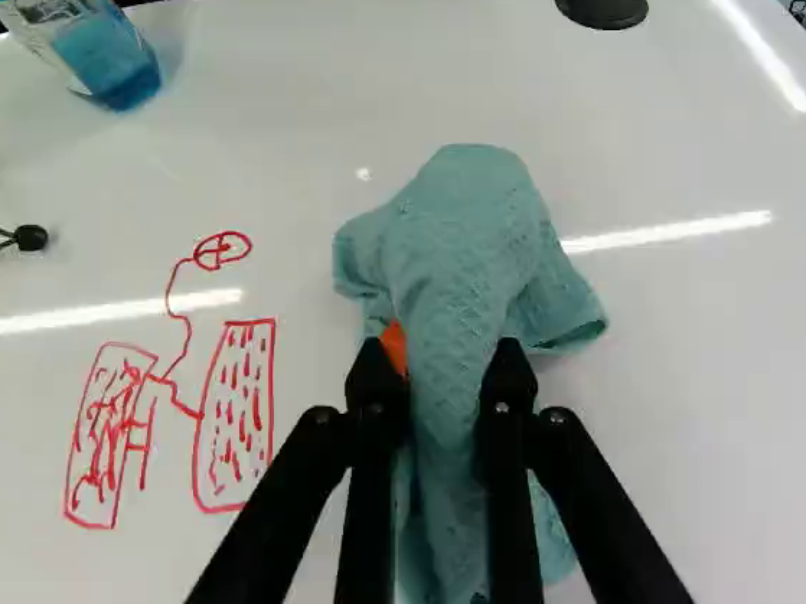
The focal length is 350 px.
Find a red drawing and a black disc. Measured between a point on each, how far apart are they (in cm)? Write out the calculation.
Red drawing: at (232, 441), depth: about 18.6 cm
Black disc: at (601, 2), depth: about 33.2 cm
Difference across the image: about 44.6 cm
Depth difference = 33.2 - 18.6 = 14.6 cm
Total distance = sqrt(difference across the image^2 + depth difference^2) = sqrt(44.6^2 + 14.6^2) = 46.9 cm
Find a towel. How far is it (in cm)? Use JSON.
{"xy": [460, 261], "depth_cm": 12.6}
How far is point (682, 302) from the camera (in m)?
0.216
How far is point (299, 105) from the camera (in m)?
0.285
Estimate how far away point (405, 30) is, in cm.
32.1
